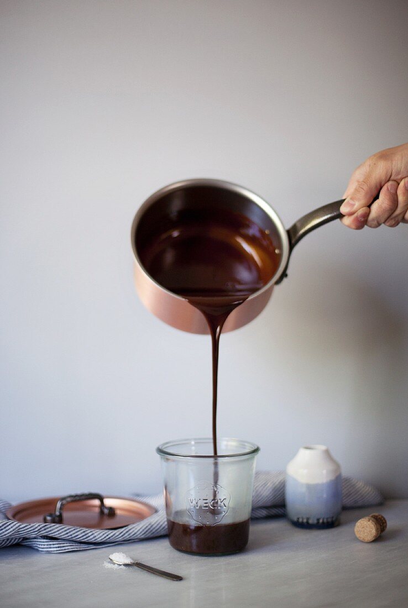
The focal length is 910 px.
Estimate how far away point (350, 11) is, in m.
1.09
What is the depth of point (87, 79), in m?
1.06
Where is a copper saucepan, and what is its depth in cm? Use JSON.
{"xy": [230, 201], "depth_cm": 97.1}
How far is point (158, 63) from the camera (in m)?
1.07
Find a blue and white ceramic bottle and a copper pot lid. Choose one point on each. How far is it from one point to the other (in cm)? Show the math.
Blue and white ceramic bottle: pixel (314, 488), depth: about 93.8 cm
Copper pot lid: pixel (82, 511), depth: about 98.8 cm
Gap in the image plane: about 24.8 cm
Depth gap = 98.8 - 93.8 = 5.0 cm
Total distance = sqrt(gap in the image plane^2 + depth gap^2) = sqrt(24.8^2 + 5.0^2) = 25.3 cm
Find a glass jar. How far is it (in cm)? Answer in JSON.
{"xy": [208, 494], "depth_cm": 85.3}
